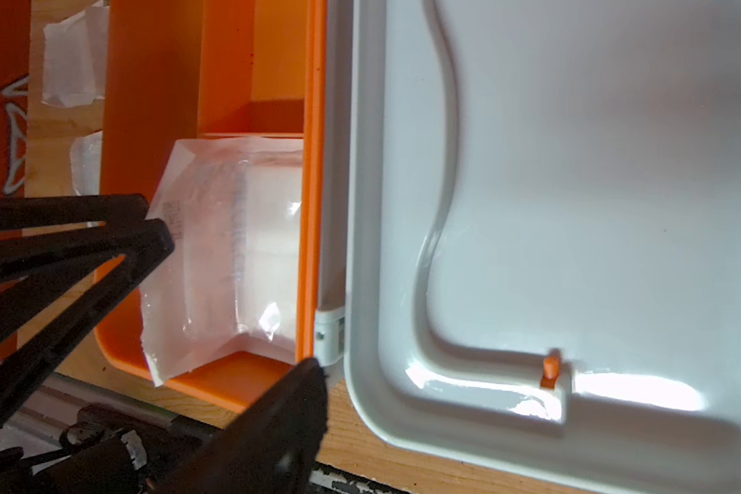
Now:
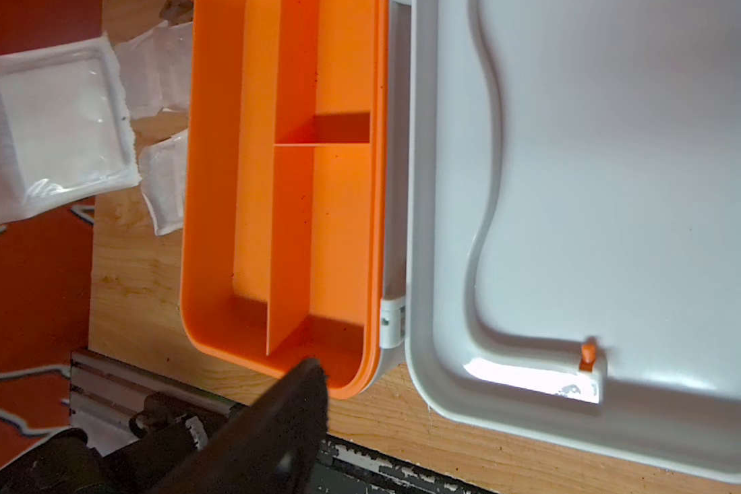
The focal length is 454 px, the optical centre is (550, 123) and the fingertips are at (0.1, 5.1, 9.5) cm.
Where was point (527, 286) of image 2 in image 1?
[485, 290]
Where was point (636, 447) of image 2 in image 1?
[601, 475]
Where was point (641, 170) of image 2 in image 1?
[612, 165]
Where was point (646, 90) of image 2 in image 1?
[619, 76]
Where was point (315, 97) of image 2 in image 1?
[250, 82]
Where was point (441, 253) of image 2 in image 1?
[388, 257]
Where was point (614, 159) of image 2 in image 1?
[582, 152]
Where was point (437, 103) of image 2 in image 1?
[384, 89]
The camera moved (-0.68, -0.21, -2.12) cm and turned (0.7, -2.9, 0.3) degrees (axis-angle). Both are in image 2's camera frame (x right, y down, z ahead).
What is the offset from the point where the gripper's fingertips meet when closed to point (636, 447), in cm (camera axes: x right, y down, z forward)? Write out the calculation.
Match in image 1: (601, 475)
Lens distortion: small
With the camera's turn undone = (601, 475) rotated by (-0.7, 2.9, -0.3) degrees = (627, 486)
Disparity in y = 486 - 447 = 39 px
Pixels from centre = 486 - 123 = 363 px
Depth = (focal length * move down - pixels from centre * move ahead) / disparity = (454 * (-0.21) - 363 * (-2.12)) / 39 = (-95.34 - (-769.56)) / 39 = 674.22 / 39 = 17.3 cm
Right of the camera ≈ 3.3 cm
Down from the camera ≈ 11.5 cm
From the fingertips = (right, down, depth) - fingertips = (3.3, 11.5, 17.3) - (0.1, 5.1, 9.5) = (3.2, 6.4, 7.8) cm
Between the fingers? no
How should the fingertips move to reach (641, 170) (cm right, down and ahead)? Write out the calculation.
Match in image 1: (612, 165)
Lens distortion: small
With the camera's turn undone = (612, 165) rotated by (-0.7, 2.9, -0.3) degrees = (636, 171)
Disparity in x = 636 - 641 = -5 px, too small to triangulate
Depth ≈ 19.5 cm
Right of the camera = (x - centre x) * depth / focal length = (641 - 550) * 19.5 / 454 = 3.9 cm
Down from the camera = (y - centre y) * depth / focal length = (170 - 123) * 19.5 / 454 = 2.0 cm
From the fingertips = (right, down, depth) - fingertips = (3.9, 2.0, 19.5) - (0.1, 5.1, 9.5) = (3.8, -3.1, 10.0) cm
Between the fingers? no
